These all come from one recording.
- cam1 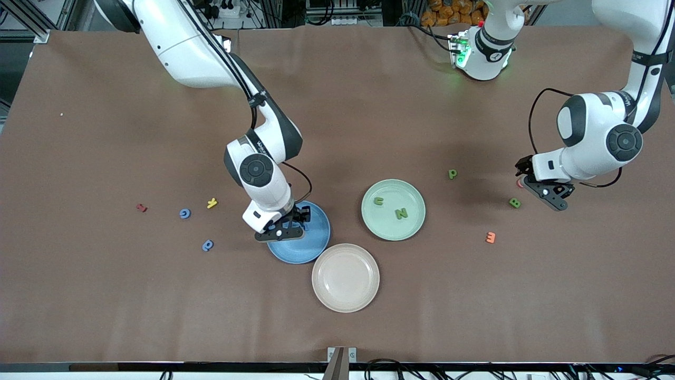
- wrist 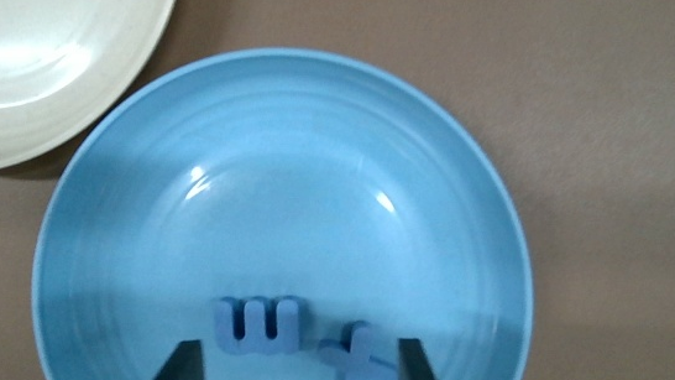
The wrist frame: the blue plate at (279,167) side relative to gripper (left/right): left
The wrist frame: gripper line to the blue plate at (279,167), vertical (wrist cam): up by 6.1cm
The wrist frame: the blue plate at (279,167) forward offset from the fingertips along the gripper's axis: 5.0cm
